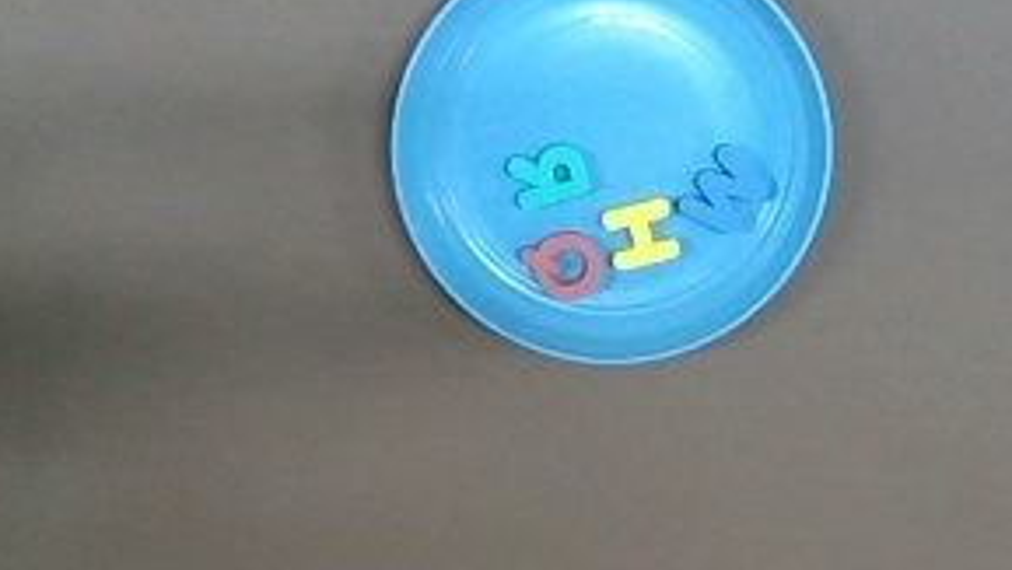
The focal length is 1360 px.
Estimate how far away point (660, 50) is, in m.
0.62
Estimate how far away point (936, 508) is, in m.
0.67
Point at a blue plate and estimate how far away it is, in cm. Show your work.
Pixel: (614, 152)
Endpoints: (390, 148), (835, 148)
Apparent size = 835 - 390 = 445 px
Real size ≈ 20.0 cm
Depth = focal length * real size / apparent size = 1360 * 20.0 / 445 = 61.1 cm
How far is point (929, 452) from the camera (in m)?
0.66
